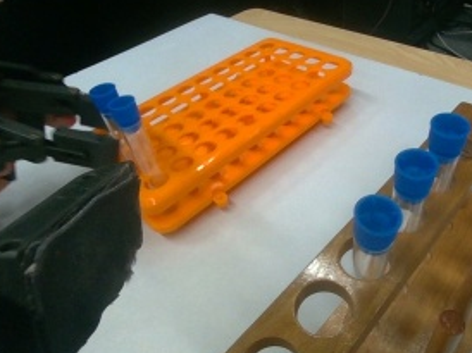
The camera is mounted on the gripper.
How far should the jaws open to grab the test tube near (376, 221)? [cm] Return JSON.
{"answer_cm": 1.4}
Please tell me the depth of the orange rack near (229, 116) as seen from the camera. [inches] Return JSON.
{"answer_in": 13.2}
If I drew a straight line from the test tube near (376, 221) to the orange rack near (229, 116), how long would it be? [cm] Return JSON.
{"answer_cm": 22.7}
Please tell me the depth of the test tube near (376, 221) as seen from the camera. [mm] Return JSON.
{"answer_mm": 131}
